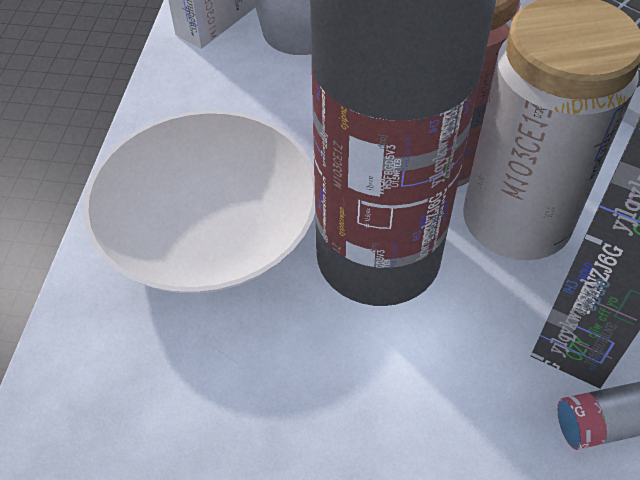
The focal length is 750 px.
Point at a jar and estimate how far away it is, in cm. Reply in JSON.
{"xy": [549, 123], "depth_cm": 35.9}
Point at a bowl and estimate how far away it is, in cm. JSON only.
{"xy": [200, 201], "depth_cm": 47.9}
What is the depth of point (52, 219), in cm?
161.9
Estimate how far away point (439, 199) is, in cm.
37.1
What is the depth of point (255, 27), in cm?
58.6
